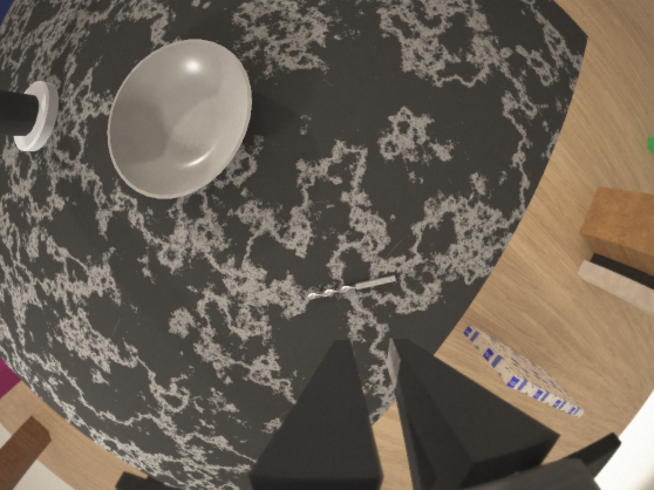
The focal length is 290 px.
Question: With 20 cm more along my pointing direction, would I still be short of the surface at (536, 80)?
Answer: Nope

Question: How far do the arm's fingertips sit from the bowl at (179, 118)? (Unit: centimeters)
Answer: About 24.1 cm

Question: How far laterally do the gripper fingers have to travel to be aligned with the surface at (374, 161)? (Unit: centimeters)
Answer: 2.1 cm right

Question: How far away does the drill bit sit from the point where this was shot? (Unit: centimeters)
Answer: About 25.1 cm

